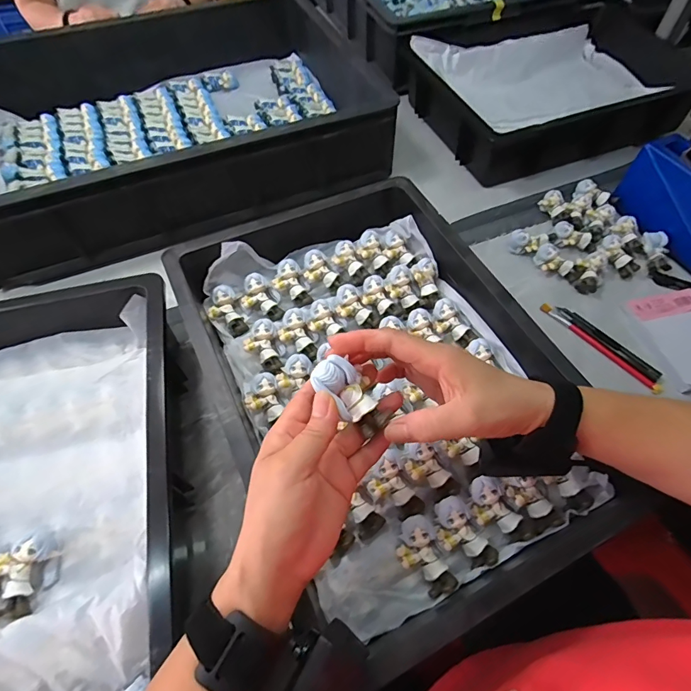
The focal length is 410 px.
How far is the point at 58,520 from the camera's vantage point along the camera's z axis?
0.368m

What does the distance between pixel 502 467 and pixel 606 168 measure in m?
0.534

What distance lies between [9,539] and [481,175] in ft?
2.387

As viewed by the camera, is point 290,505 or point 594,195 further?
point 594,195

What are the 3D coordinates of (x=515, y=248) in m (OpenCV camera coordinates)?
(0.240, -0.135, 0.571)

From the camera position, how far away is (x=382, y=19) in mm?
739

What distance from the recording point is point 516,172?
639 mm

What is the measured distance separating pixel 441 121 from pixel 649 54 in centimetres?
32.8

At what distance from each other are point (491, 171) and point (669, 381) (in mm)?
385

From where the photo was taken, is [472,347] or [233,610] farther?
[472,347]

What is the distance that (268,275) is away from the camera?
518mm

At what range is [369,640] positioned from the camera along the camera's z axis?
31.2cm

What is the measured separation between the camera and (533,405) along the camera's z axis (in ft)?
0.888

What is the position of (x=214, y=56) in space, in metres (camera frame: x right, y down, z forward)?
(-0.237, -0.530, 0.796)

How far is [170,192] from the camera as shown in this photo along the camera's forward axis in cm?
54.7

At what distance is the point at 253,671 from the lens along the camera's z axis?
209mm

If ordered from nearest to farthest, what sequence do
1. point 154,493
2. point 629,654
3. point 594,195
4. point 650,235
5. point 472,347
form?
point 629,654 < point 154,493 < point 472,347 < point 650,235 < point 594,195

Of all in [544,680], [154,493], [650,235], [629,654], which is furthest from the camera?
[650,235]

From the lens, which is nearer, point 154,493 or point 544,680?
point 544,680

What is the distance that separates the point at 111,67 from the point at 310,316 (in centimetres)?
61.4

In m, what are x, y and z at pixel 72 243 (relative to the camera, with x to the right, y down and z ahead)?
(-0.343, -0.127, 0.545)

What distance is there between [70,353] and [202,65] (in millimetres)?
623

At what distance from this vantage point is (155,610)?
0.280 meters
